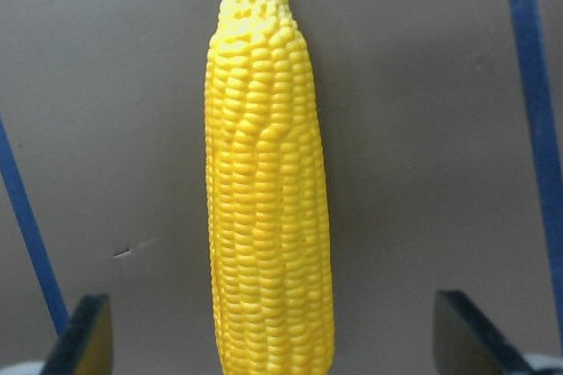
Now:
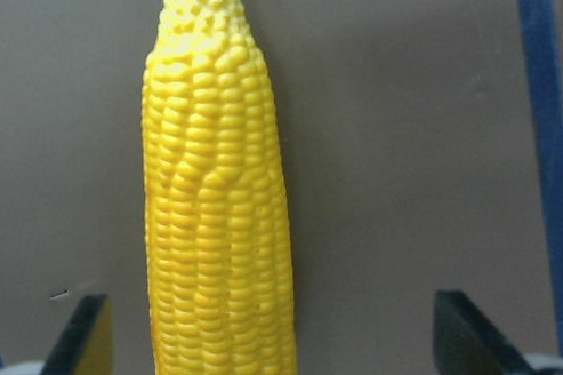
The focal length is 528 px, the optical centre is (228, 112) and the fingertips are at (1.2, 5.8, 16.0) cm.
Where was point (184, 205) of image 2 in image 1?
[244, 155]
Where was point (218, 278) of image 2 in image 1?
[273, 215]
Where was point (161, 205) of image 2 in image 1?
[224, 158]
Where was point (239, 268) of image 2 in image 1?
[289, 206]
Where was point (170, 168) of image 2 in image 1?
[233, 126]
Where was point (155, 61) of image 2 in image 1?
[219, 41]
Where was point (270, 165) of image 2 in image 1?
[311, 124]
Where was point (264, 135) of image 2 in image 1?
[307, 99]
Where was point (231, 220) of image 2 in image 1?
[282, 167]
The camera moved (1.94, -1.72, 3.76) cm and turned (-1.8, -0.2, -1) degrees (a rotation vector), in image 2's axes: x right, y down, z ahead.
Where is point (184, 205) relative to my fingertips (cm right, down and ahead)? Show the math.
Match in image 1: (244, 155)
Lens distortion: small
Corrected for the turn = (244, 155) rotated by (1.8, 0.2, 1) degrees = (245, 139)
Parallax in y = 139 - 205 = -66 px
Pixels from centre = 139 - 112 = 27 px
Depth = (focal length * move down - pixels from centre * move ahead) / parallax = (528 * (-1.72) - 27 * 3.76) / (-66) = (-908.16 - 101.52) / (-66) = -1009.68 / (-66) = 15.3 cm
Right of the camera = (x - centre x) * depth / focal length = (184 - 228) * 15.3 / 528 = -1.3 cm
Down from the camera = (y - centre y) * depth / focal length = (205 - 112) * 15.3 / 528 = 2.7 cm
From the fingertips = (right, down, depth) - fingertips = (-1.3, 2.7, 15.3) - (1.2, 5.8, 16.0) = (-2.5, -3.1, -0.7) cm
If I closed now, would that point be between the fingertips? no
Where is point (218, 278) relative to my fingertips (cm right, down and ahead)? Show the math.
Match in image 1: (273, 215)
Lens distortion: small
Corrected for the turn = (273, 215) rotated by (1.8, 0.2, 1) degrees = (273, 199)
Parallax in y = 199 - 278 = -79 px
Pixels from centre = 199 - 112 = 87 px
Depth = (focal length * move down - pixels from centre * move ahead) / parallax = (528 * (-1.72) - 87 * 3.76) / (-79) = (-908.16 - 327.12) / (-79) = -1235.28 / (-79) = 15.6 cm
Right of the camera = (x - centre x) * depth / focal length = (218 - 228) * 15.6 / 528 = -0.3 cm
Down from the camera = (y - centre y) * depth / focal length = (278 - 112) * 15.6 / 528 = 4.9 cm
From the fingertips = (right, down, depth) - fingertips = (-0.3, 4.9, 15.6) - (1.2, 5.8, 16.0) = (-1.5, -0.9, -0.4) cm
If I closed now, would that point be between the fingertips? yes
